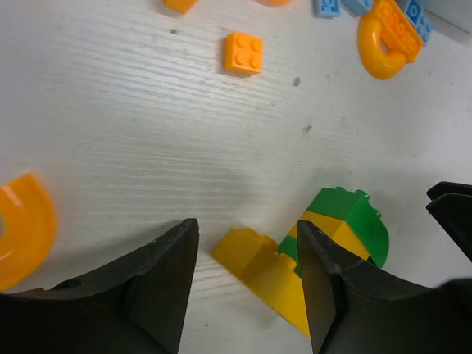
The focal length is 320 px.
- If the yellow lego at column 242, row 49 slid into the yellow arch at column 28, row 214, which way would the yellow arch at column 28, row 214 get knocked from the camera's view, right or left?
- left
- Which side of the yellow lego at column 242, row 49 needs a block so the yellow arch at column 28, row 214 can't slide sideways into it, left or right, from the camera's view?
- left
